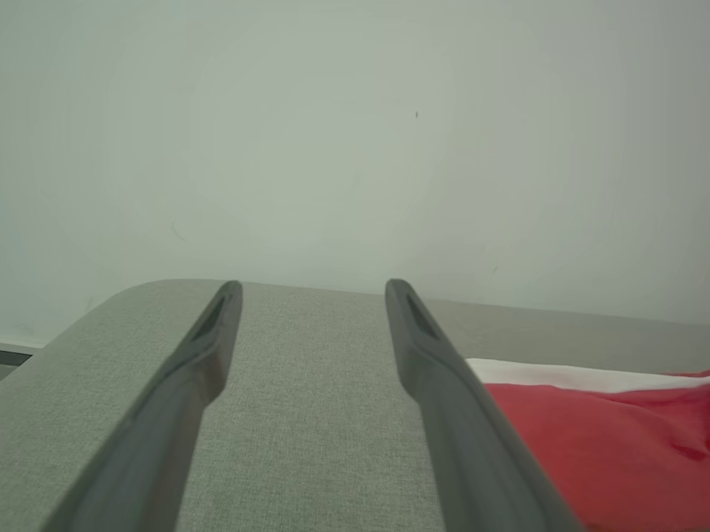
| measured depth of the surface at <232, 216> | 63.9cm |
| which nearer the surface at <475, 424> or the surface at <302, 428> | the surface at <475, 424> |
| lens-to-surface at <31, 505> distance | 18.6cm |
